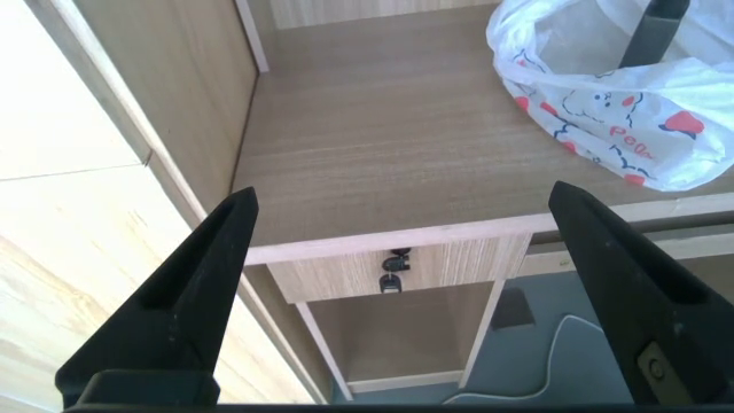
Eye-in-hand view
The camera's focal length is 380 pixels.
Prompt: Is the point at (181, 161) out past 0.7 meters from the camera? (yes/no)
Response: No.

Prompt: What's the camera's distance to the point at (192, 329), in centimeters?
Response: 8.5 centimeters.

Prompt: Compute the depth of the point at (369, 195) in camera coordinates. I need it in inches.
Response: 15.4 inches.

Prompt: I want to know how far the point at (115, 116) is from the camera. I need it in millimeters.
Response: 251 millimeters.

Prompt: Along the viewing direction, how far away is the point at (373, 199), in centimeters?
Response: 38.8 centimeters.

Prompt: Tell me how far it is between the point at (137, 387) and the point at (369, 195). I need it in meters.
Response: 0.334 meters.

